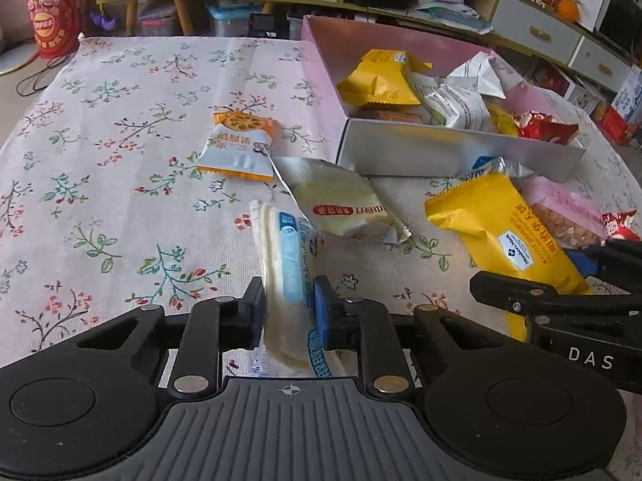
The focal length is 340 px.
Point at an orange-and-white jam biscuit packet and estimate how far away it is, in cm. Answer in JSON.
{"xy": [239, 141], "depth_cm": 22.8}
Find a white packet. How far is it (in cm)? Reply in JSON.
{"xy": [285, 240], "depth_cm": 14.6}
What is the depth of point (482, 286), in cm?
15.6
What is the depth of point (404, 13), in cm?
91.0
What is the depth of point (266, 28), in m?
0.882
